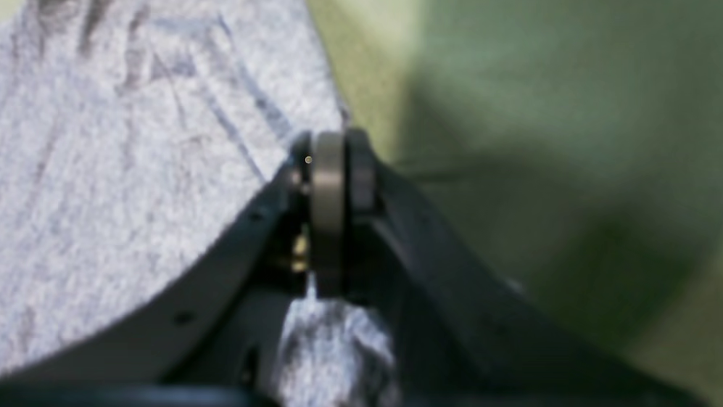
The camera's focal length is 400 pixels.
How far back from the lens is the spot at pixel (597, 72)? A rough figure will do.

143 millimetres

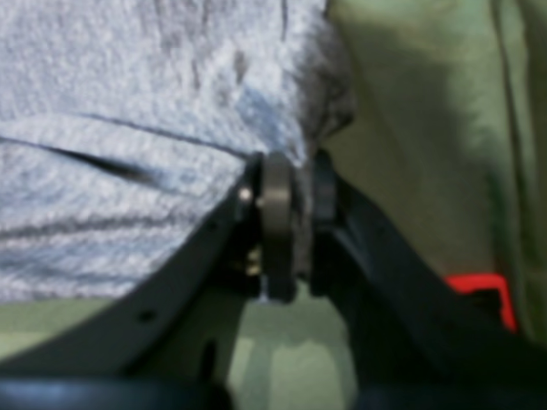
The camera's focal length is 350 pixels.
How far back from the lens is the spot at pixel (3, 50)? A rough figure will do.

180 millimetres

